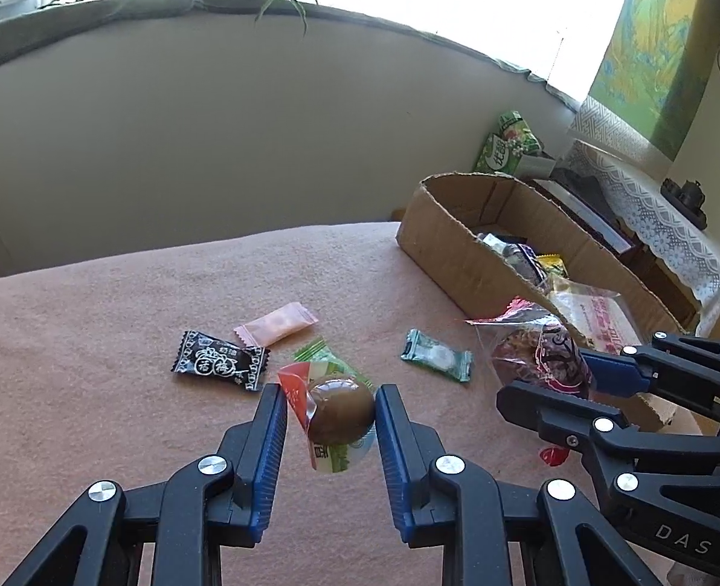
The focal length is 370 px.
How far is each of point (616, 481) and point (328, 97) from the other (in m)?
0.678

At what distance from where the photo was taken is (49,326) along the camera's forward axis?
0.560ft

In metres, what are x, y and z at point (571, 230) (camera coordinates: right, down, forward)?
(0.219, -0.064, 0.337)

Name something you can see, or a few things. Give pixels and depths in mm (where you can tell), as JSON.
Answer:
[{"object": "black patterned candy", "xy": [220, 360], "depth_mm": 186}, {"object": "pale pink sachet", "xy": [276, 323], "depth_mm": 222}, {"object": "small teal packet", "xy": [436, 354], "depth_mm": 235}, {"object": "pink blanket", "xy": [35, 381], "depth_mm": 144}, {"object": "clear wrapper", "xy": [341, 412]}]

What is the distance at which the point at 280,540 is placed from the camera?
0.448 ft

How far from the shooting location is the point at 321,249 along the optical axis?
28.7 cm

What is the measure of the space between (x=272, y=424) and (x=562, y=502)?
76mm

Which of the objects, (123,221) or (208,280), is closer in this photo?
(208,280)

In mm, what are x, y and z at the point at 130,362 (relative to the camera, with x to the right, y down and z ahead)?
(-127, 39, 176)

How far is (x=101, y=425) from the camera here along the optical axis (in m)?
0.145

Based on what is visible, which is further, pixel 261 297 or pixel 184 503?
pixel 261 297

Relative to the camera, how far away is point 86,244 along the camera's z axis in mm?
538

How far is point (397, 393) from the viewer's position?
0.372 ft

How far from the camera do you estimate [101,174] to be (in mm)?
478

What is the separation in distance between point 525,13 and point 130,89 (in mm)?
929

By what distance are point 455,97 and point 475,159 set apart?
207mm

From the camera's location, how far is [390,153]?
2.506ft

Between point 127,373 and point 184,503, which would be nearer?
point 184,503
